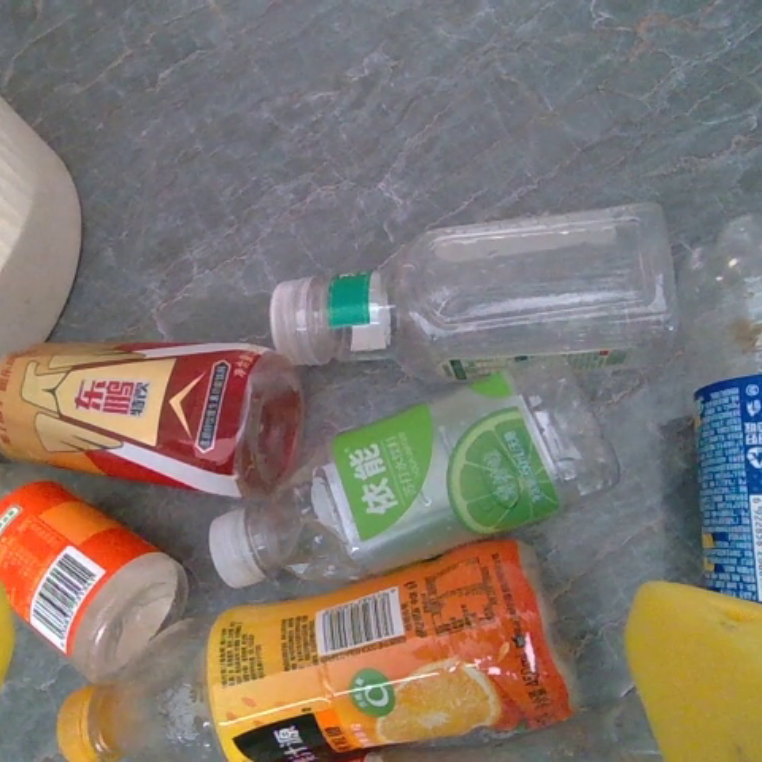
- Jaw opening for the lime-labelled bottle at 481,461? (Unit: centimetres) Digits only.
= 5.4
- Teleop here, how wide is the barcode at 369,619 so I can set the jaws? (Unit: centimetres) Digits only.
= 1.5
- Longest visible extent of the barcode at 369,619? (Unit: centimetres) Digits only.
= 3.2
